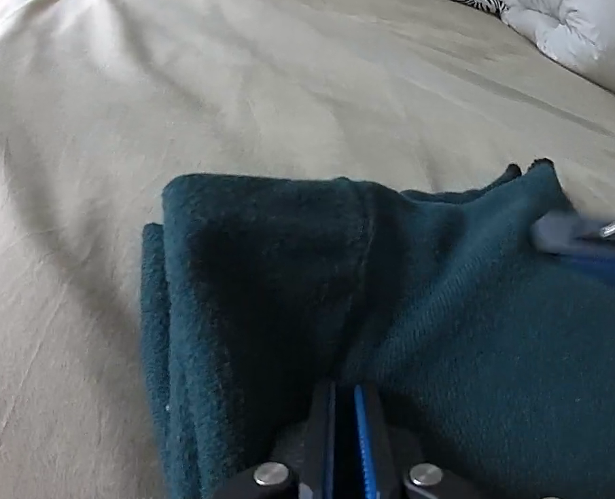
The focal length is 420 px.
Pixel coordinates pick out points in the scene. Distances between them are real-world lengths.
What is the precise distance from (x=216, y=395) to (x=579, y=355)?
12.3cm

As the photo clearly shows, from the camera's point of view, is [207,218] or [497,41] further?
[497,41]

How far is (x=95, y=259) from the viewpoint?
0.135 meters

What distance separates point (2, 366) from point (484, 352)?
155mm

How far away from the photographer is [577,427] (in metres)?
0.106

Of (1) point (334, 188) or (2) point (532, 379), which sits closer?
(2) point (532, 379)

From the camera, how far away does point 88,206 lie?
152 millimetres

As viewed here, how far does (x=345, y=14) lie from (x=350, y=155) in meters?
0.406

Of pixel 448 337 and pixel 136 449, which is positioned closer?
pixel 136 449

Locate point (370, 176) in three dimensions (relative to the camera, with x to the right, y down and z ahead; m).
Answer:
(0.033, -0.039, 0.217)

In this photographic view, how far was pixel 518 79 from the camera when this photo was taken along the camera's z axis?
1.728 feet

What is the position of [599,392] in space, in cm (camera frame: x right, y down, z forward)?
(10.2, 4.9, 11.3)

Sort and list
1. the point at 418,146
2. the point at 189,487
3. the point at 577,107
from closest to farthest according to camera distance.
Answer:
the point at 189,487
the point at 418,146
the point at 577,107

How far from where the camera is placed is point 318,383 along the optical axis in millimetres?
109

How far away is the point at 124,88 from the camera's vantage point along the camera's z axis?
22.4cm

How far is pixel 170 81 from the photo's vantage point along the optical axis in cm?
24.2

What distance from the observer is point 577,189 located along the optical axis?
0.293 metres

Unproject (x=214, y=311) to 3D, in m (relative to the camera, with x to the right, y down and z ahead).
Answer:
(-0.025, 0.016, 0.107)

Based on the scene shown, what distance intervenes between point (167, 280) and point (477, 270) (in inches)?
4.15

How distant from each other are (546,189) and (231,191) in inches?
5.80

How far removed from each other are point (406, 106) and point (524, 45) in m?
0.821

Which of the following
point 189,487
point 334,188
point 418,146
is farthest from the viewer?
point 418,146

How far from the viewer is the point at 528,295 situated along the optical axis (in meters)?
0.137
